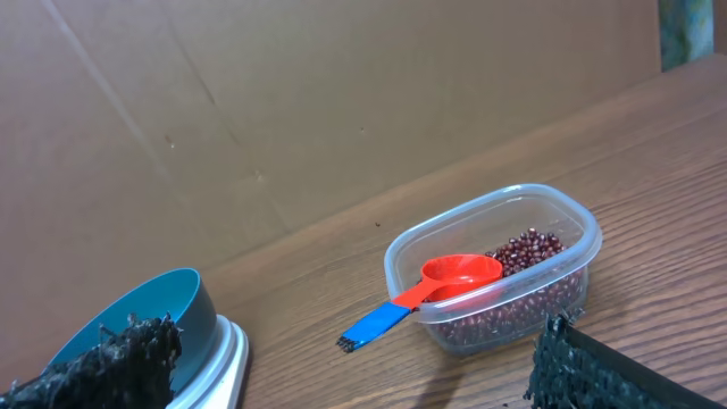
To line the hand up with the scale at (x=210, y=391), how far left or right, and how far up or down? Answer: left: 14.2 centimetres; down: 23.2 centimetres
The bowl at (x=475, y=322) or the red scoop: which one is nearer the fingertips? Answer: the bowl
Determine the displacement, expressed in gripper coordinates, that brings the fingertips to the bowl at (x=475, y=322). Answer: right: 8.0 centimetres; down: 11.3 centimetres; forward: 13.0 centimetres
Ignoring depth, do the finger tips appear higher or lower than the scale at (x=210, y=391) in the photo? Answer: higher
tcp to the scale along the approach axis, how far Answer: 16.6 centimetres
